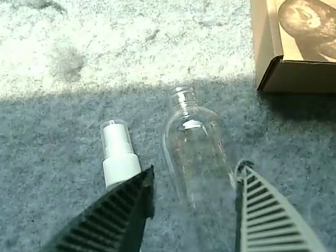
line length point (x=58, y=18) to point (x=126, y=131) (inches) ... 5
point (x=284, y=62) camera range (inches) ... 7
measured depth of point (x=94, y=140) (inches) ... 8
closer one (point (x=58, y=18), point (x=294, y=62)) ... point (x=294, y=62)
